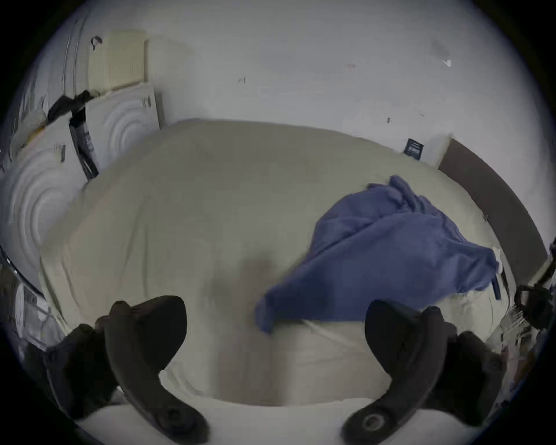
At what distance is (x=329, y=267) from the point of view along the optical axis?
184mm

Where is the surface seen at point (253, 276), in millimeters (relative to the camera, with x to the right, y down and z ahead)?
(-33, 72, 210)

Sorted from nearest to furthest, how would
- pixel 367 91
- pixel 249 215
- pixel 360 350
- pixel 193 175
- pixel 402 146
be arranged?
pixel 360 350 → pixel 249 215 → pixel 193 175 → pixel 367 91 → pixel 402 146

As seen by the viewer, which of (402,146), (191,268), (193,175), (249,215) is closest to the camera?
(191,268)

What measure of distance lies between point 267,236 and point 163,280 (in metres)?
0.17

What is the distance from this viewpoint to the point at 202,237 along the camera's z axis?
247 mm

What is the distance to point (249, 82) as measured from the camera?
751mm

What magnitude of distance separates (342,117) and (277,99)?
1.385ft

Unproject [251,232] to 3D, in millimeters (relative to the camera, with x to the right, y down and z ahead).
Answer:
(-43, 15, 260)

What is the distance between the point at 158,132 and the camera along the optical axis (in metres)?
0.70

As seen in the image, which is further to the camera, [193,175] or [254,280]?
[193,175]

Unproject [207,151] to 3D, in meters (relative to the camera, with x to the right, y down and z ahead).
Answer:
(-0.229, -0.230, 0.467)

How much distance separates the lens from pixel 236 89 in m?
0.79

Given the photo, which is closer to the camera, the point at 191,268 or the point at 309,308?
the point at 309,308

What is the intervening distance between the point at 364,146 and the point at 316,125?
15.89 inches

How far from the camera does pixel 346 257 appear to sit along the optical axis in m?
0.19

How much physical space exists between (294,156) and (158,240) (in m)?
0.42

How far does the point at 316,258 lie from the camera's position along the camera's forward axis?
0.19m

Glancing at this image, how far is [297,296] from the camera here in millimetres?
173

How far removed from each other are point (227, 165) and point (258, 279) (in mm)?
316

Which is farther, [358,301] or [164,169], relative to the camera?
[164,169]

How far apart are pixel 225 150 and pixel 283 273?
1.418 feet

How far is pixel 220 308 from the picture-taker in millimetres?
177
